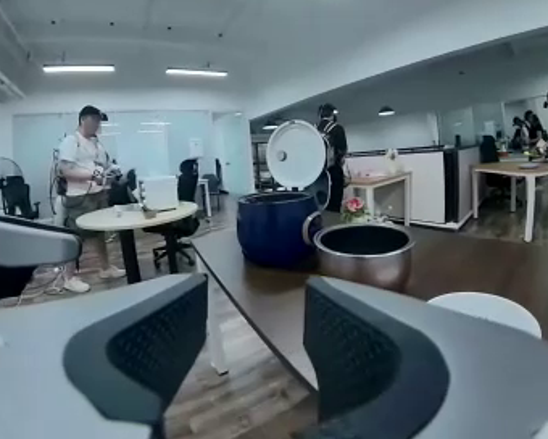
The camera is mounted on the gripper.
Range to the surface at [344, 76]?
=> ~3.32 m
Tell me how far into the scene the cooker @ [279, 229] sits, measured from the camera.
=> ~0.73 m
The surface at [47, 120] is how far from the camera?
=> ~3.32 m
